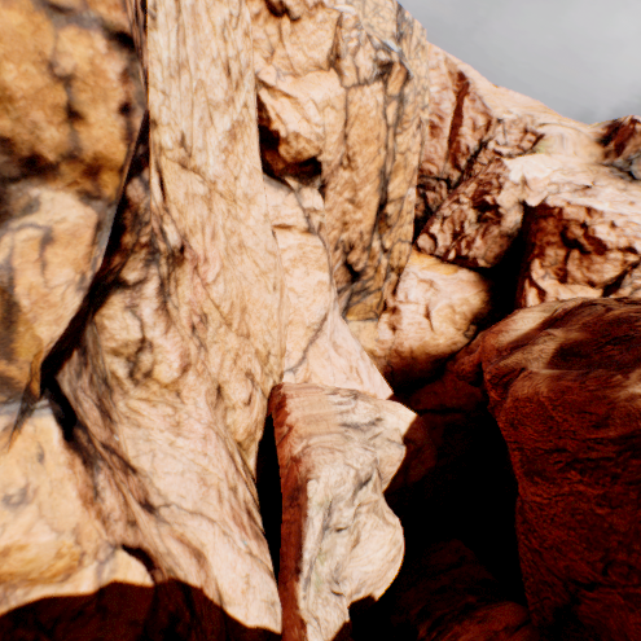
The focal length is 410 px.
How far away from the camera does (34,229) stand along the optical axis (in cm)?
569

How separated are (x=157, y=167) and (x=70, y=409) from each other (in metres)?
6.17

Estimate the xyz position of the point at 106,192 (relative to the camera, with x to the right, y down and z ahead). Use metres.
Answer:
(-3.23, -1.93, 6.29)

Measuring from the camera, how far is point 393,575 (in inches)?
573

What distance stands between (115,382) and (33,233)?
510cm

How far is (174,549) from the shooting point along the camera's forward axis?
8.28m

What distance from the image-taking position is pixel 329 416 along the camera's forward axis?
48.9ft

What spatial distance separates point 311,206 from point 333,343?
23.4 feet

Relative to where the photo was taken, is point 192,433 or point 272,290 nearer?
point 192,433

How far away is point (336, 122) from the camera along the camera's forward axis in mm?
21006

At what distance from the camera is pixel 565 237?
28.0m

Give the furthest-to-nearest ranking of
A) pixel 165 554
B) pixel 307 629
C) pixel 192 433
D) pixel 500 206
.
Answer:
pixel 500 206
pixel 192 433
pixel 307 629
pixel 165 554

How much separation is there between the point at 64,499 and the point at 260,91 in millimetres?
17825

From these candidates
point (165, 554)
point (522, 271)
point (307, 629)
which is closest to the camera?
point (165, 554)

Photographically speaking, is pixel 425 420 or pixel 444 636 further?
pixel 425 420

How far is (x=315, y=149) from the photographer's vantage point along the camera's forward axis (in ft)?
66.8

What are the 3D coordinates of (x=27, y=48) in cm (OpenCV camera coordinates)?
(-341, -317, 488)

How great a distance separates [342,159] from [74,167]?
1863cm

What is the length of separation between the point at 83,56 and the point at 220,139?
955 cm

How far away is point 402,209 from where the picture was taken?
29.4m

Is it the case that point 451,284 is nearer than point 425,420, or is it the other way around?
point 425,420

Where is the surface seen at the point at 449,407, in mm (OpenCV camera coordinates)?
(9489, 6373, 30255)

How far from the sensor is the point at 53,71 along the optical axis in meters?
5.20
